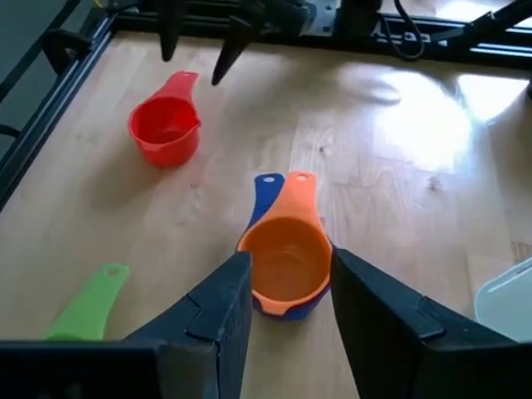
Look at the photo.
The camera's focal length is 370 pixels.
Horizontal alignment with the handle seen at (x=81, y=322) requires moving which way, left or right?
To bring the tool in line with the handle seen at (x=81, y=322), nudge it left.
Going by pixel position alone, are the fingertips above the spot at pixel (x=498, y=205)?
No.
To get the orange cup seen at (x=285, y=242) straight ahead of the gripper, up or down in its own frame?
In the gripper frame, pointing straight at the orange cup seen at (x=285, y=242) requires the gripper to move down.
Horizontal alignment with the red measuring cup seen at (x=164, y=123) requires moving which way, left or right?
To bring the tool in line with the red measuring cup seen at (x=164, y=123), nudge it left.
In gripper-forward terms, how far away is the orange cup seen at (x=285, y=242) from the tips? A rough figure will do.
The remaining forward travel before the fingers are even with the orange cup seen at (x=285, y=242) is 187 mm.
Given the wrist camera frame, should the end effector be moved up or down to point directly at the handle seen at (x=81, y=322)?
Aiming the end effector at the handle seen at (x=81, y=322) requires, in the camera image, a move down.
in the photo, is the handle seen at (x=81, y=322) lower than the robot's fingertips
Yes.
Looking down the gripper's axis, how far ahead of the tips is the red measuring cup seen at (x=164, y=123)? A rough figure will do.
Ignoring sideways offset, the red measuring cup seen at (x=164, y=123) is ahead of the fingertips along the tool axis by 344 mm.
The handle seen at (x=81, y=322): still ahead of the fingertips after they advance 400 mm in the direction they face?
No
